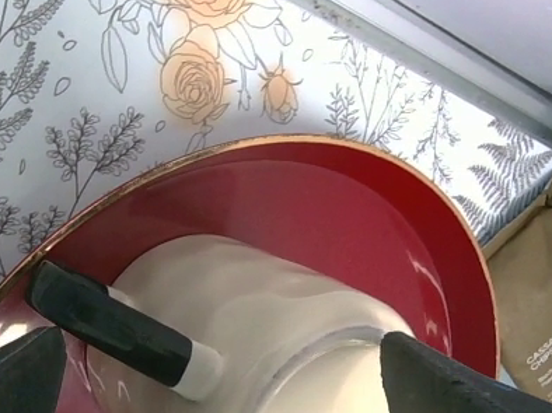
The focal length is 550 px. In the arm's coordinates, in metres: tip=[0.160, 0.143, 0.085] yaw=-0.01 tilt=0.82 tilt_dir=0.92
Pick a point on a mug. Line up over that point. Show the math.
Mug: pixel (234, 357)
Spot straight below the gripper: (220, 344)
Offset right in the picture ≈ -0.001 m
Offset up in the picture ≈ -0.001 m
Picture right, in the arm's axes = (cos(yaw), sin(yaw)) = (cos(-0.01), sin(-0.01)) = (1.000, -0.010)
Picture up, in the arm's axes = (-sin(yaw), cos(yaw)) = (0.010, 1.000)
Move = offset right × picture right + offset up × picture up = -0.001 × (1.000, -0.010) + (-0.001) × (0.010, 1.000) = (-0.001, -0.001) m
Target = tip + move = (0.160, 0.143) + (-0.001, -0.001) = (0.159, 0.142) m
Distance to move = √((-0.001)² + (-0.001)²) = 0.001 m
Lined up before moving (within 0.02 m)? 0.001 < 0.02, so yes
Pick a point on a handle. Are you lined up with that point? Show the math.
Handle: pixel (76, 301)
Spot straight below the gripper: (220, 344)
Offset right in the picture ≈ -0.033 m
Offset up in the picture ≈ 0.012 m
Picture right, in the arm's axes = (cos(yaw), sin(yaw)) = (cos(-0.01), sin(-0.01)) = (1.000, -0.010)
Picture up, in the arm's axes = (-sin(yaw), cos(yaw)) = (0.010, 1.000)
Move = offset right × picture right + offset up × picture up = -0.033 × (1.000, -0.010) + 0.012 × (0.010, 1.000) = (-0.033, 0.012) m
Target = tip + move = (0.160, 0.143) + (-0.033, 0.012) = (0.127, 0.155) m
Distance to move = √((-0.033)² + 0.012²) = 0.035 m
Lined up (within 0.02 m)? 0.035 ≥ 0.02, so no
